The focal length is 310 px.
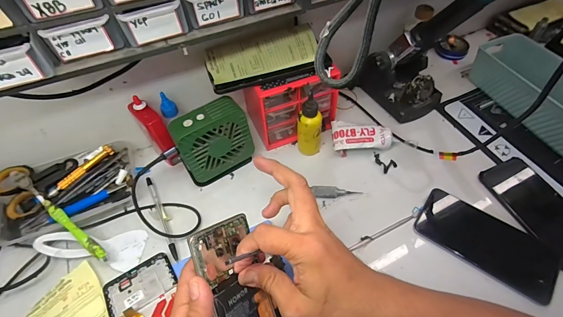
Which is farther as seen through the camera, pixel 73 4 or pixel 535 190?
pixel 535 190

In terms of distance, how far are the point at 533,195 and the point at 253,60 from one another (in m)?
0.436

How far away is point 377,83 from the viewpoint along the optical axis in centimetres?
52.1

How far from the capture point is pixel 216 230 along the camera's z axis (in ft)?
0.951

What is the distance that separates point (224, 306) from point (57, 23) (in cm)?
26.0

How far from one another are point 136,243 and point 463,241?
0.422m

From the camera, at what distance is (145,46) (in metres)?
0.275

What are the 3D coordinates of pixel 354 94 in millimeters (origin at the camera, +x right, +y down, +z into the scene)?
(140, -120, 567)

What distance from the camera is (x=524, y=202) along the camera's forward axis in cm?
41.0

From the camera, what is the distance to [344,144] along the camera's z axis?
46.9 centimetres

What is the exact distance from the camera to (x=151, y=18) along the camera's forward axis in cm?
26.1

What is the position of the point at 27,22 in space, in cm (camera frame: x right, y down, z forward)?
(-18.5, -10.0, 23.3)

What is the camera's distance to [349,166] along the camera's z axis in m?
0.477

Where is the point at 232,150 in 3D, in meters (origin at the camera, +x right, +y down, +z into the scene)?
(-0.068, -0.012, 0.445)

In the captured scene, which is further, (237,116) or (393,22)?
(393,22)

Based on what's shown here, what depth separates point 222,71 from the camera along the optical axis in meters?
0.417

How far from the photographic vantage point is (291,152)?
0.499 m

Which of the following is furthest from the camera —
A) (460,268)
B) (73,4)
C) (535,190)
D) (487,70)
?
(487,70)

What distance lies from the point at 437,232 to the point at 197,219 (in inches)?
12.68

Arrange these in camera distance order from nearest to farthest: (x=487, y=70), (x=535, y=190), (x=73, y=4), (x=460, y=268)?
1. (x=73, y=4)
2. (x=460, y=268)
3. (x=535, y=190)
4. (x=487, y=70)

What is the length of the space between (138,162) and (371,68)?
40.6cm

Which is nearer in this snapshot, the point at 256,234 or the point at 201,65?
the point at 256,234

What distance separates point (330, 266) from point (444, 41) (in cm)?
60.5
